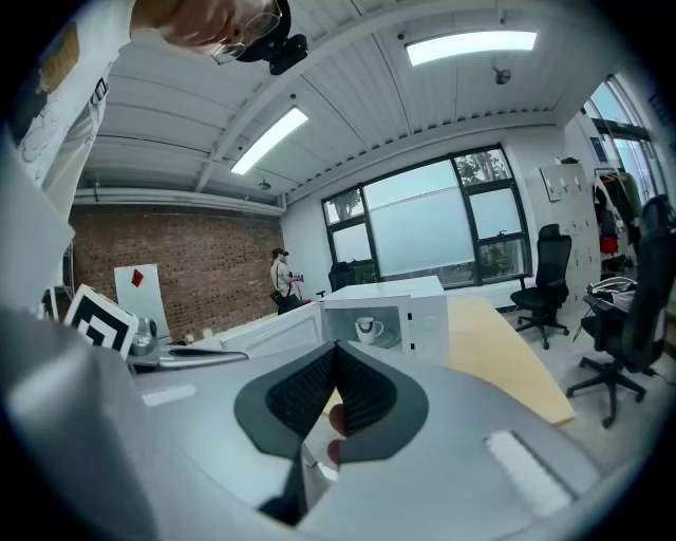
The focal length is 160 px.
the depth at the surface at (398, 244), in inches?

104.6 in.

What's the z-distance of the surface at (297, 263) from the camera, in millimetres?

3582 mm.

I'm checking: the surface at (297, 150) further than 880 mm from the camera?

Yep.

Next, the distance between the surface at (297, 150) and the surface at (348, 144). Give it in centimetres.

77.1 cm.

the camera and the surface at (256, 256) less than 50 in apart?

Nope.

